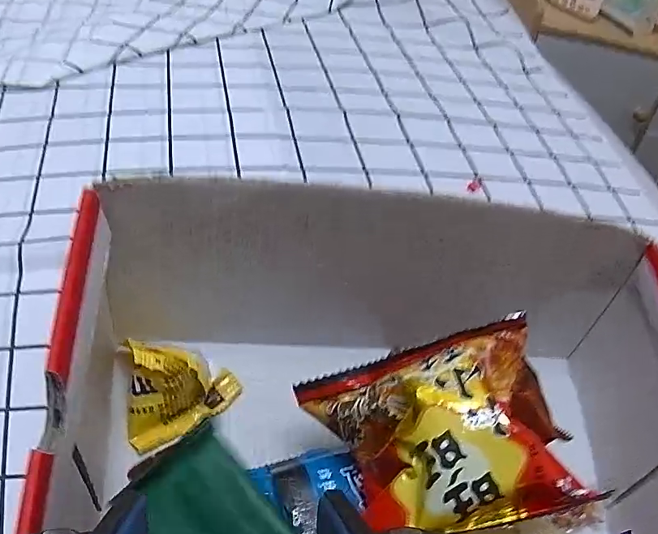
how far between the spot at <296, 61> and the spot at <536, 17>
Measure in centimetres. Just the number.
34.3
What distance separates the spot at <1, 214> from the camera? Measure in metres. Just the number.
0.365
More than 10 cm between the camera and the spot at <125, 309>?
Yes
